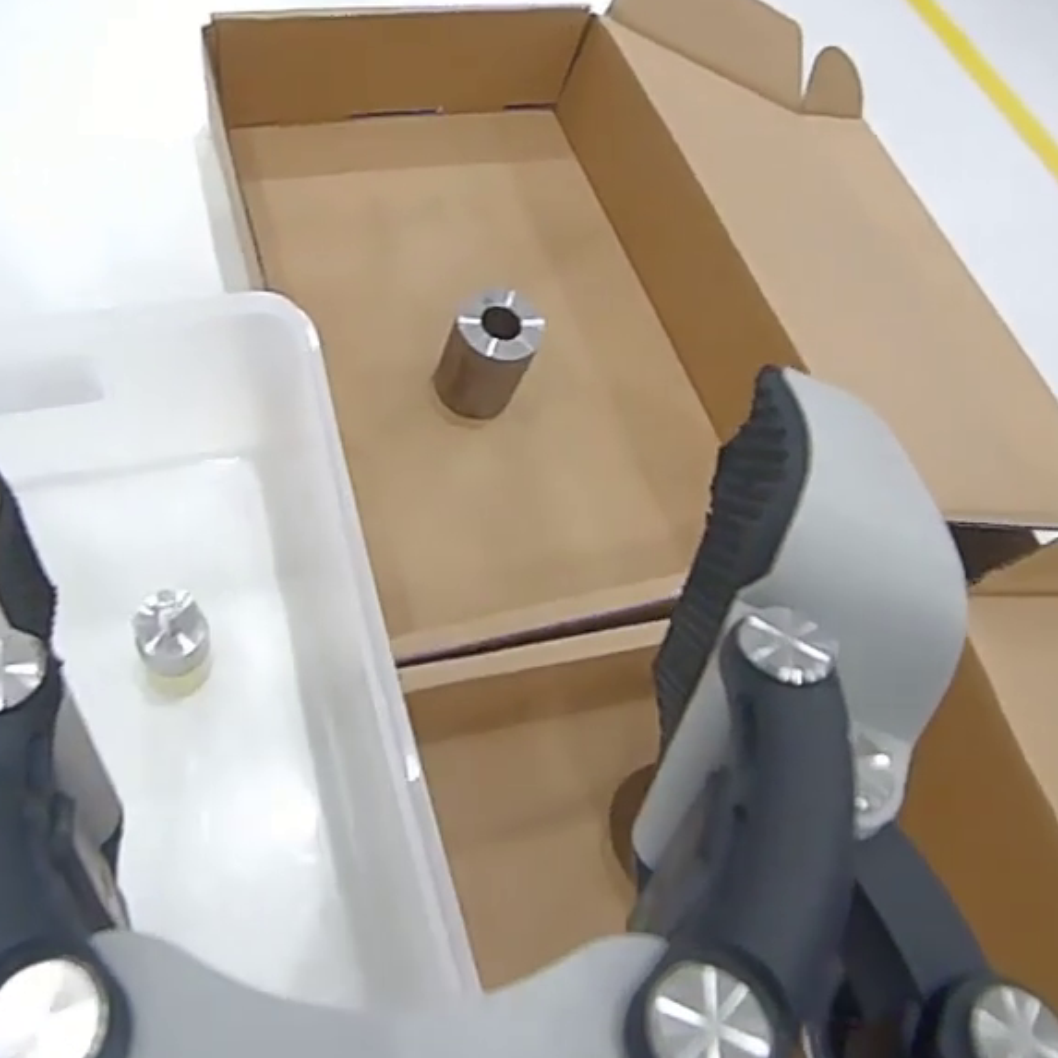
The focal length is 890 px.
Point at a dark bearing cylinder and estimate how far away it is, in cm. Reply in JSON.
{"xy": [493, 340], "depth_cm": 37.2}
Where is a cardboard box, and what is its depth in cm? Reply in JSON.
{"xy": [698, 218], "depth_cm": 42.4}
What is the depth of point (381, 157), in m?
0.486
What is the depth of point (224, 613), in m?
0.348
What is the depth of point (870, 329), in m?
0.437
